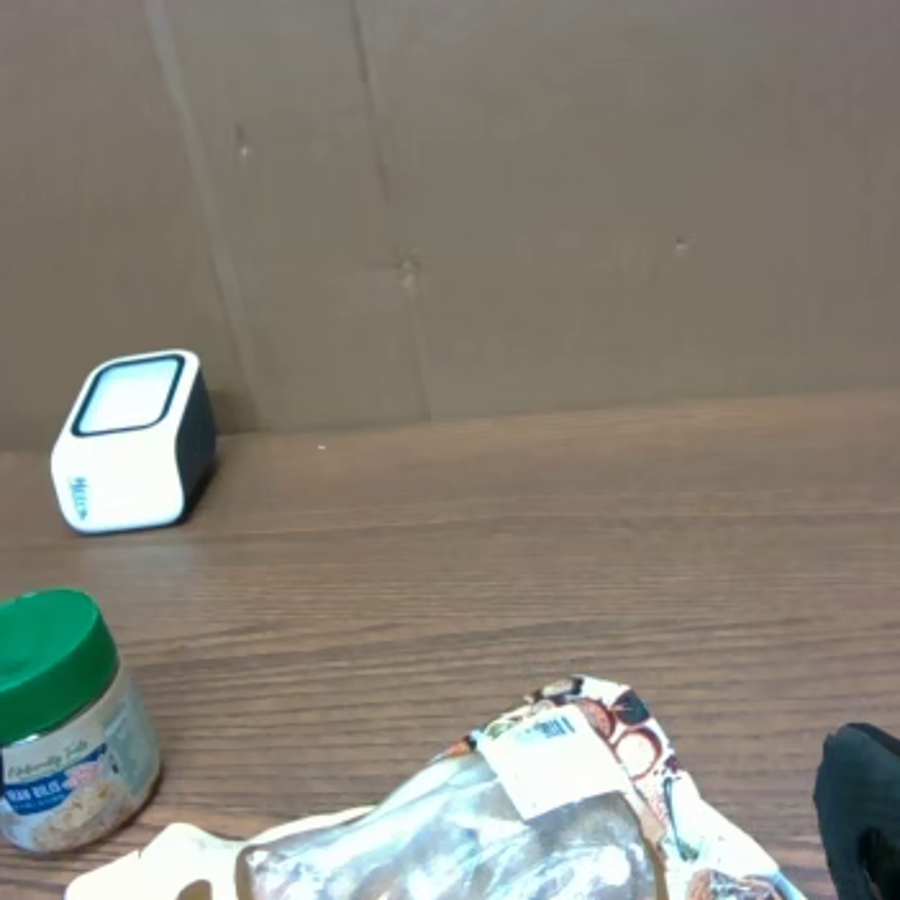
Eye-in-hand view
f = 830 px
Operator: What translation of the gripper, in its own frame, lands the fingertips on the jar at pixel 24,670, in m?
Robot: 0.145 m left, 0.123 m down, 0.167 m forward
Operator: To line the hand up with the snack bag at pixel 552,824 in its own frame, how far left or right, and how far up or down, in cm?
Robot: 4.0 cm right, 14.3 cm down
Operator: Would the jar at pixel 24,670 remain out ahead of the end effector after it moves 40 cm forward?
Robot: no
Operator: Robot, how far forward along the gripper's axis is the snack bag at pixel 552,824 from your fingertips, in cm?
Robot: 11.9 cm
